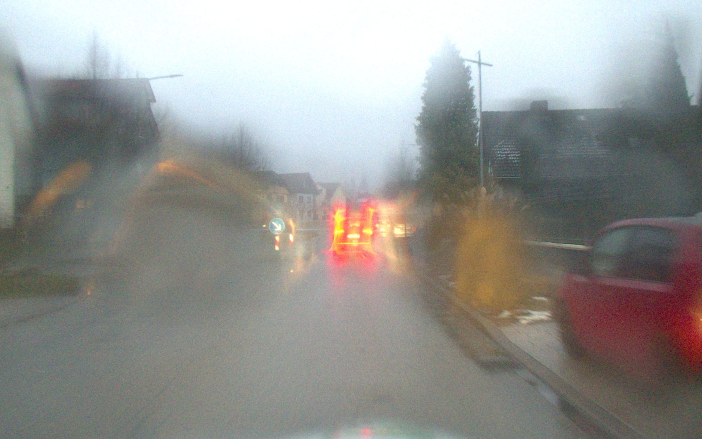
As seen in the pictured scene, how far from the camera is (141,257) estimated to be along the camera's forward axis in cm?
2666

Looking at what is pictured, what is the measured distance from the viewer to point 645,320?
5504mm

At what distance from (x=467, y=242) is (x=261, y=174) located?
14.5m

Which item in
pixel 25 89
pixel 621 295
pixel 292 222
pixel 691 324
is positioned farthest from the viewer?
pixel 25 89

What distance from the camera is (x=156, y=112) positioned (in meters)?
26.9

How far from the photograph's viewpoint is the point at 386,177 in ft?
133

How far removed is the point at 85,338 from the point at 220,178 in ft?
129

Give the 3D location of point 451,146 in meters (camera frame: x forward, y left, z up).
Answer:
(37.48, -5.63, 3.91)

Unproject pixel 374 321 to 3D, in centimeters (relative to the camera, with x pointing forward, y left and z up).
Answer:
(1025, -36, -149)

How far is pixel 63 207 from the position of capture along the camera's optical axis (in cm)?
3584

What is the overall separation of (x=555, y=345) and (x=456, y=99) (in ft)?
102

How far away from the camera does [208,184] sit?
154ft

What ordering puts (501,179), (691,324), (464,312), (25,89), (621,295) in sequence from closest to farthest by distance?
(691,324), (621,295), (464,312), (501,179), (25,89)

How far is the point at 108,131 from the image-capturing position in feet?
85.4

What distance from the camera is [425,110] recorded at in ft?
126

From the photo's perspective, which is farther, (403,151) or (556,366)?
(403,151)

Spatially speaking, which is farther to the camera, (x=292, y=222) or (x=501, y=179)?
(x=501, y=179)

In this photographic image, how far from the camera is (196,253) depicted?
33.7m

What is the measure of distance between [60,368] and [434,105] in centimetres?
3267

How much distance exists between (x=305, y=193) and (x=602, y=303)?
20191mm

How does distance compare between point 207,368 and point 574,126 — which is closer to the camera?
point 207,368

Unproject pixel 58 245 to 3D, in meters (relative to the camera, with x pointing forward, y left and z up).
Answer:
(32.39, 14.28, -1.22)

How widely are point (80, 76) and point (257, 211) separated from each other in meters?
8.18
